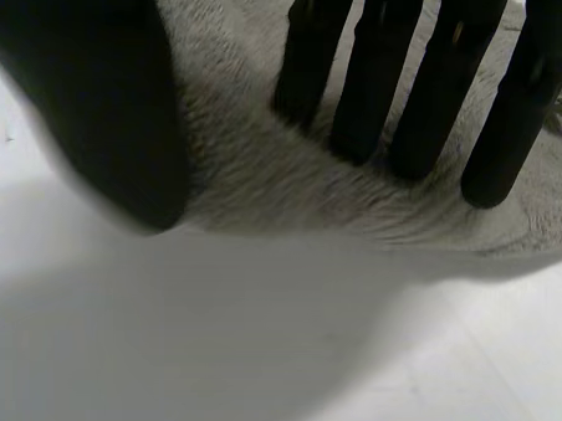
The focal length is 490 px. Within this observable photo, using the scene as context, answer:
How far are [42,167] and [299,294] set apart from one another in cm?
7.0

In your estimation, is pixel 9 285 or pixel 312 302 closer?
pixel 9 285

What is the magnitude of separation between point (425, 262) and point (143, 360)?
0.098 meters

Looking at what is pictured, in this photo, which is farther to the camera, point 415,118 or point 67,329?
point 415,118

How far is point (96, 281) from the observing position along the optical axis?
0.108 metres

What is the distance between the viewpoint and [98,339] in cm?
10.1

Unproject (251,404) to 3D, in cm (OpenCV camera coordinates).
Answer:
(-0.6, 4.2, 10.6)

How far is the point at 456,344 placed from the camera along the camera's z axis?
0.471 ft

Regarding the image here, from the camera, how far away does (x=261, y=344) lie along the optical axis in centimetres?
11.6

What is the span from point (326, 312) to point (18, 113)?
93 mm

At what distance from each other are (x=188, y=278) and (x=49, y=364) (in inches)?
1.38

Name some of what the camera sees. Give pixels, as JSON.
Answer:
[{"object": "towel", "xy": [262, 170]}]

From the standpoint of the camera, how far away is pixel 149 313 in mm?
109

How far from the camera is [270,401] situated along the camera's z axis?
0.354 ft

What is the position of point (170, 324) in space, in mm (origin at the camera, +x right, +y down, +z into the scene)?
(-24, 25, 109)

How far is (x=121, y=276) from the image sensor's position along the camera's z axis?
0.112m

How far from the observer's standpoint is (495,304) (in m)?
0.164
